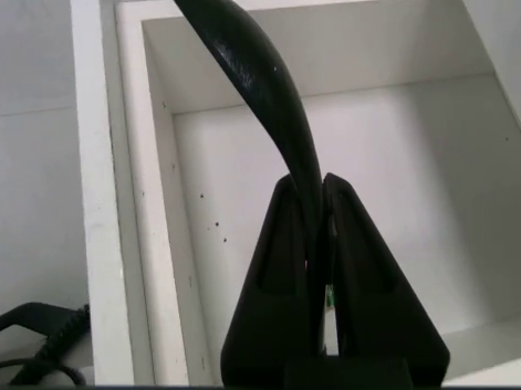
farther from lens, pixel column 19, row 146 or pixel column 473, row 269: pixel column 19, row 146
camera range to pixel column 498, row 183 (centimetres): 34
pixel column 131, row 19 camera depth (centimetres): 26
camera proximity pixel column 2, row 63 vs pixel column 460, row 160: pixel column 460, row 160
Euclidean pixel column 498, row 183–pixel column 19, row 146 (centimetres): 80
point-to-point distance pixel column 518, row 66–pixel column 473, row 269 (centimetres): 19
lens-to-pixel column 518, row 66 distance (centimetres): 21
